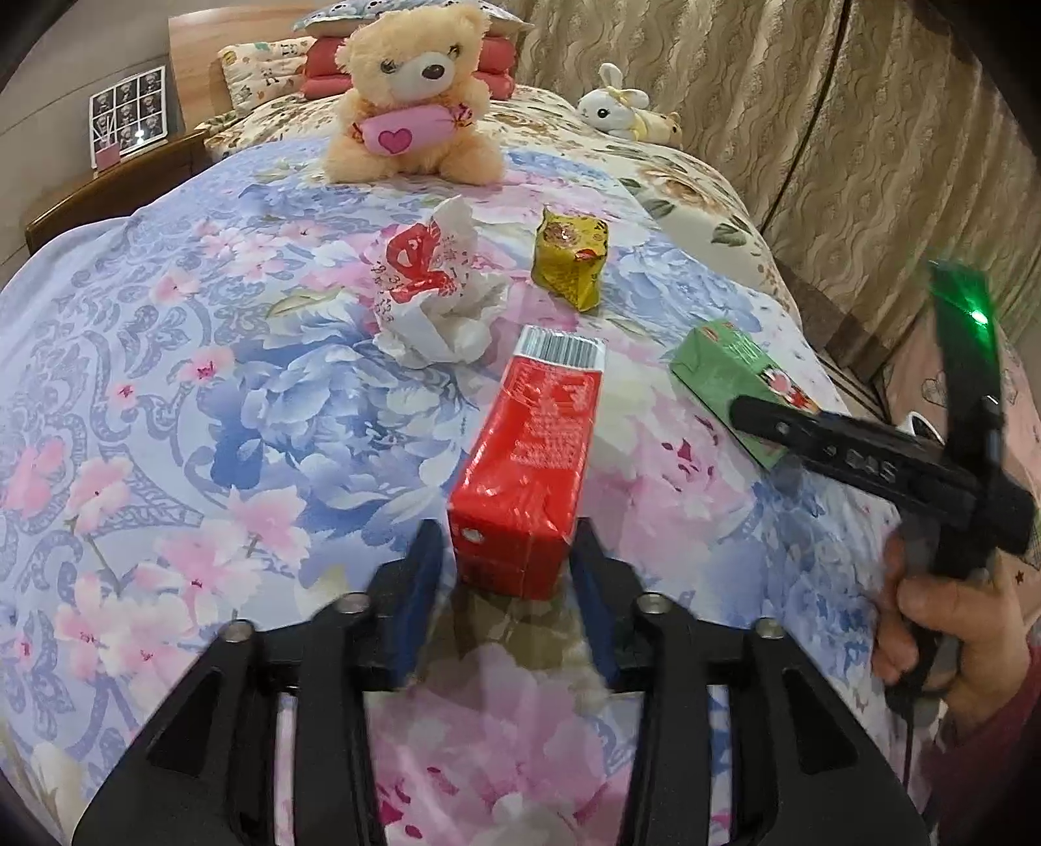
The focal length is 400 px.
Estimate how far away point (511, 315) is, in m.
0.222
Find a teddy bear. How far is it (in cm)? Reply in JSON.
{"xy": [410, 97], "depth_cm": 25.8}
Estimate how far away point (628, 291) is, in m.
0.269
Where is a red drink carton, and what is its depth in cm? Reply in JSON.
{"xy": [528, 475], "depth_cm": 10.2}
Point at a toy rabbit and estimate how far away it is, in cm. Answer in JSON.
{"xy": [618, 107], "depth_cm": 70.8}
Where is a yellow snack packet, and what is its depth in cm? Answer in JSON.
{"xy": [572, 260], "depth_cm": 22.1}
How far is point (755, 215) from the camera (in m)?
1.252
